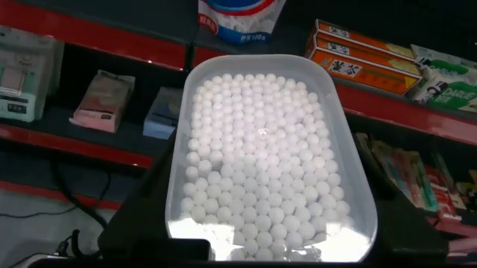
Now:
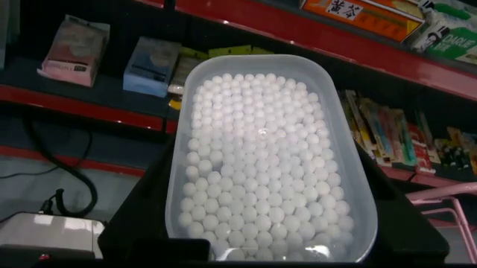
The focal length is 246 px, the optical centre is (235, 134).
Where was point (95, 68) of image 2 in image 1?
[119, 115]
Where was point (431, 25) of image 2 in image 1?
[428, 81]
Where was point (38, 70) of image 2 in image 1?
[70, 119]
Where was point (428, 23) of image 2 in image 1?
[425, 79]
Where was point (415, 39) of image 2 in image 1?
[415, 93]
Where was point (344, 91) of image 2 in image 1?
[356, 134]
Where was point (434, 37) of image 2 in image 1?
[434, 91]
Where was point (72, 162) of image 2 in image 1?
[90, 203]
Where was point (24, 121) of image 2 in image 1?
[50, 163]
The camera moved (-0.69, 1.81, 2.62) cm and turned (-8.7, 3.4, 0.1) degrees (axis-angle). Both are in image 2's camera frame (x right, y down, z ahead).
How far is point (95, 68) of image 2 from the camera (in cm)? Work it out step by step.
Same point in image 1: (119, 115)
Lens distortion: small
With the camera's turn undone = (119, 115) rotated by (8.7, -3.4, -0.1) degrees = (97, 76)
Shift in y = 76 - 68 = 8 px, too small to triangulate
Depth ≈ 68.3 cm
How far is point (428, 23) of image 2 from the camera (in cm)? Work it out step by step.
Same point in image 1: (425, 79)
Lens distortion: small
With the camera's turn undone = (425, 79) rotated by (8.7, -3.4, -0.1) degrees = (411, 41)
Shift in y = 41 - 23 = 18 px
Pixels from centre = 41 - 134 = -93 px
Depth = (focal length · move down - pixels from centre · move ahead) / shift = (246 · 1.81 - (-93) · 2.62) / 18 = (445.26 - (-243.66)) / 18 = 688.92 / 18 = 38.3 cm
